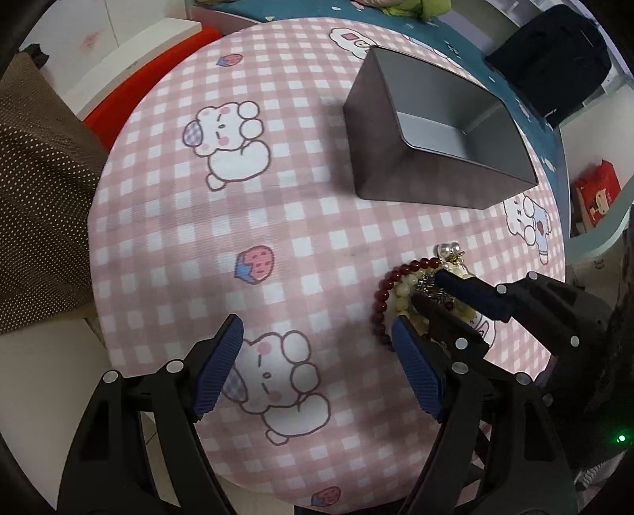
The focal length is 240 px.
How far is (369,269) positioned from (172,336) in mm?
135

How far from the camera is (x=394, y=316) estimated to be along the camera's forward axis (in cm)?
15.3

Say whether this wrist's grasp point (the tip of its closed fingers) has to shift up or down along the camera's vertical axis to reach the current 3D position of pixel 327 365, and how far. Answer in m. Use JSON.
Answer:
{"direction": "down", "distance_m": 0.035}

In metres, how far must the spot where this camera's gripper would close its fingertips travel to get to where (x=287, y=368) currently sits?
0.040

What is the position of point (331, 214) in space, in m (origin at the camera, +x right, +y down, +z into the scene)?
(0.010, -0.027, 0.159)

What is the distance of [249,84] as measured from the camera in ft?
0.546

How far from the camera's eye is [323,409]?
0.136 metres

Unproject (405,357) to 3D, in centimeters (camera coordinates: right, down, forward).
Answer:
(3.7, 4.3, 9.0)

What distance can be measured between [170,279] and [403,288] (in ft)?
0.497

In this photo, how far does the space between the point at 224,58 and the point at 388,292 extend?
0.844ft

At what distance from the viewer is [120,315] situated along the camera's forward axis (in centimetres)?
12.0

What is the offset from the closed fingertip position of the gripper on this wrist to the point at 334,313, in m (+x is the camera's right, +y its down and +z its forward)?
(0.011, 0.002, 0.018)

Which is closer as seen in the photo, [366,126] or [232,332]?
[232,332]

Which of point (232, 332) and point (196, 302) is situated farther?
point (196, 302)

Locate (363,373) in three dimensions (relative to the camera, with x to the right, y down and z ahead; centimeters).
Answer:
(3.1, 7.9, 14.5)

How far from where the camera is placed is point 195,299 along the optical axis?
0.438 ft

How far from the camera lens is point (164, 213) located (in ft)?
0.452

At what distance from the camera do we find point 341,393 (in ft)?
0.459

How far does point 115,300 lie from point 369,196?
190 millimetres

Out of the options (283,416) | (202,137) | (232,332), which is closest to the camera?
(232,332)

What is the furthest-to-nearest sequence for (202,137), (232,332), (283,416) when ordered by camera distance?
(202,137), (283,416), (232,332)

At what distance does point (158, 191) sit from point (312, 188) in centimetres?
10.9

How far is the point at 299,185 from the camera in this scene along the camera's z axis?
15.9 cm

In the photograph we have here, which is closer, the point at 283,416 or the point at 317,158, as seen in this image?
the point at 283,416

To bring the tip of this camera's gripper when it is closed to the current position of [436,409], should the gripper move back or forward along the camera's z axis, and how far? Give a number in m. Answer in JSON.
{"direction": "back", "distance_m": 0.073}

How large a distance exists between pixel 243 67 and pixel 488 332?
0.330m

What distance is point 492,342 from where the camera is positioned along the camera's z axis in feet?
0.558
